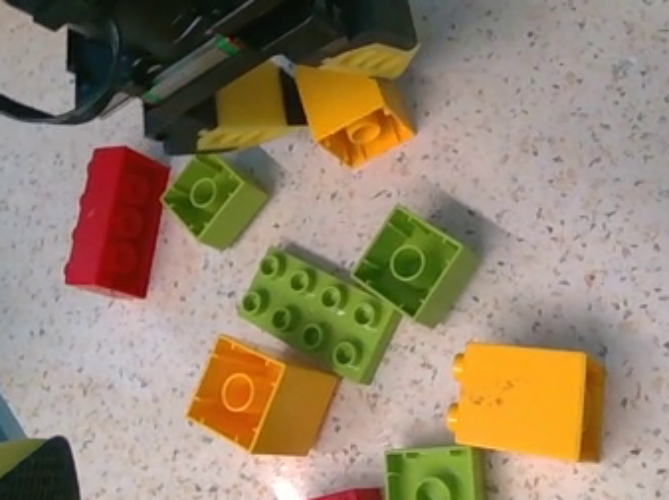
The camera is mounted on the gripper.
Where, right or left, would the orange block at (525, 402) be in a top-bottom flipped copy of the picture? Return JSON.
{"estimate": "right"}
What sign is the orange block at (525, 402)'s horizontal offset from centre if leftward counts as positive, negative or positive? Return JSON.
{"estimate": "negative"}
